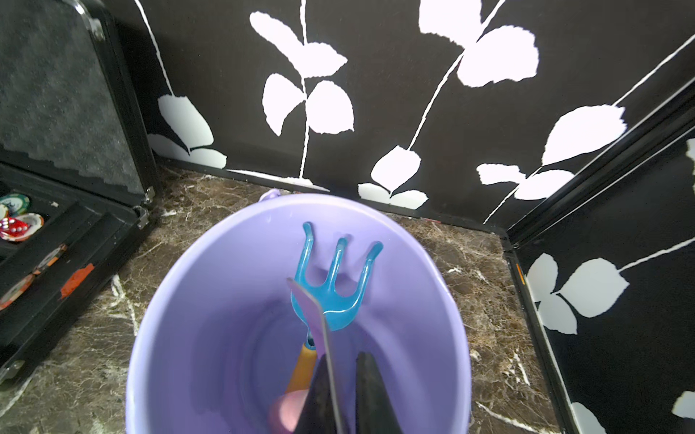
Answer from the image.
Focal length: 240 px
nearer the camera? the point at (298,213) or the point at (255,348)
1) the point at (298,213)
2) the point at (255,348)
1) the point at (298,213)

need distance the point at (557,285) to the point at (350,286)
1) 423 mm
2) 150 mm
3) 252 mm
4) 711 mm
1) 423 mm

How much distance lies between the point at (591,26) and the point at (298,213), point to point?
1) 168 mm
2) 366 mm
2) 366 mm

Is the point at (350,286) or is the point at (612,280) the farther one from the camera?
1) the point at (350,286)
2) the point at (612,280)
2) the point at (612,280)

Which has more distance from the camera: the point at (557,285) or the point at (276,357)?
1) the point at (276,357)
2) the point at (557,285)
2) the point at (557,285)

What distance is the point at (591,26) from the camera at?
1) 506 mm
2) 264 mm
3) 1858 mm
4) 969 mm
2) 264 mm

